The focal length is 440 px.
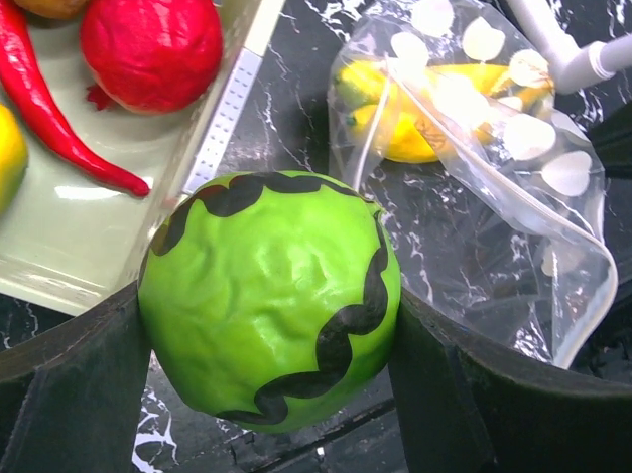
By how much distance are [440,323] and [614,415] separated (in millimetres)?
59

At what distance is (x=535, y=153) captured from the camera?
25.2cm

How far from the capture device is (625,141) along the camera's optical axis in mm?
288

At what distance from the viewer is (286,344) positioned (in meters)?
0.100

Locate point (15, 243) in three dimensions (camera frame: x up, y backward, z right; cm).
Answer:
(-0.4, -22.5, -16.6)

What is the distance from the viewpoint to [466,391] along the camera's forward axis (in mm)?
84

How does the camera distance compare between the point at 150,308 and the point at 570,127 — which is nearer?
the point at 150,308

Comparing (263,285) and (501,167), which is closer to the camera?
(263,285)

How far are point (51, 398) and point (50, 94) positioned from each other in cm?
22.5

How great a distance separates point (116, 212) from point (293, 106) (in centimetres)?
14.4

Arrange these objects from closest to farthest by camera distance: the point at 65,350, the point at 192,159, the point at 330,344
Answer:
the point at 65,350 → the point at 330,344 → the point at 192,159

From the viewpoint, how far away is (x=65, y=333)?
92 mm

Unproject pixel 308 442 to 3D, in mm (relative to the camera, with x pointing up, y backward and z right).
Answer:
(-146, -306, -5)

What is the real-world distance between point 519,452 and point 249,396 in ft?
0.195

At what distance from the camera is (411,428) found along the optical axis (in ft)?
0.378

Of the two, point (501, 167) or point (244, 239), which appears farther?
point (501, 167)

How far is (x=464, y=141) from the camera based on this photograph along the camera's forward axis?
0.229 m

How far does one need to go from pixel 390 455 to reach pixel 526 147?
0.785 ft

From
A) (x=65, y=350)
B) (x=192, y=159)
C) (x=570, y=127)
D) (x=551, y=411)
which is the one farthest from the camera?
(x=570, y=127)

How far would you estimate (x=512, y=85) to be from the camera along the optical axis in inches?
12.33

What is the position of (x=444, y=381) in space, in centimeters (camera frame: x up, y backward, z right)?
(-3.1, -9.3, 2.7)

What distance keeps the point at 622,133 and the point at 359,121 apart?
167 mm

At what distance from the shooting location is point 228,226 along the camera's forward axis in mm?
107
